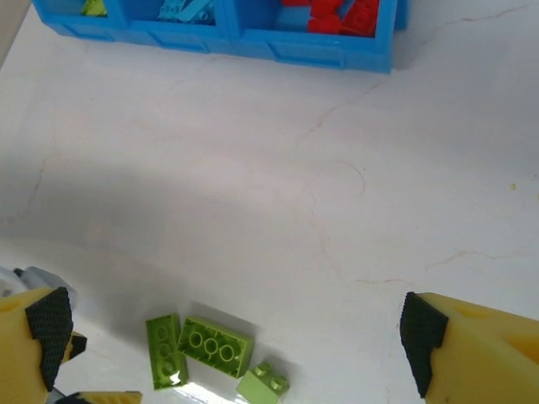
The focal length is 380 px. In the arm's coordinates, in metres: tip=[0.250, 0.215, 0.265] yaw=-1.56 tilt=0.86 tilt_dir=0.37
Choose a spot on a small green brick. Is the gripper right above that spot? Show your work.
Small green brick: pixel (261, 387)
Going straight down, the gripper lands at: (350, 303)
Offset right in the image ≈ -0.069 m
Offset up in the image ≈ -0.062 m
Image right, in the arm's axes = (cos(yaw), sin(yaw)) = (cos(-1.56), sin(-1.56)) = (0.011, -1.000)
Image up, in the arm's axes = (-sin(yaw), cos(yaw)) = (1.000, 0.011)
Move = offset right × image right + offset up × image up = -0.069 × (0.011, -1.000) + (-0.062) × (1.000, 0.011) = (-0.063, 0.068) m
Goal = tip + move = (0.250, 0.215) + (-0.063, 0.068) = (0.187, 0.283) m
Length of the move = √((-0.063)² + 0.068²) = 0.093 m
Lined up (within 0.02 m)? 0.093 ≥ 0.02, so no
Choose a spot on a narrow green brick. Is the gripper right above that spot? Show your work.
Narrow green brick: pixel (206, 342)
Going straight down, the gripper lands at: (350, 303)
Offset right in the image ≈ -0.123 m
Offset up in the image ≈ -0.033 m
Image right, in the arm's axes = (cos(yaw), sin(yaw)) = (cos(-1.56), sin(-1.56)) = (0.011, -1.000)
Image up, in the arm's axes = (-sin(yaw), cos(yaw)) = (1.000, 0.011)
Move = offset right × image right + offset up × image up = -0.123 × (0.011, -1.000) + (-0.033) × (1.000, 0.011) = (-0.034, 0.123) m
Goal = tip + move = (0.250, 0.215) + (-0.034, 0.123) = (0.216, 0.338) m
Length of the move = √((-0.034)² + 0.123²) = 0.128 m
Lined up (within 0.02 m)? 0.128 ≥ 0.02, so no
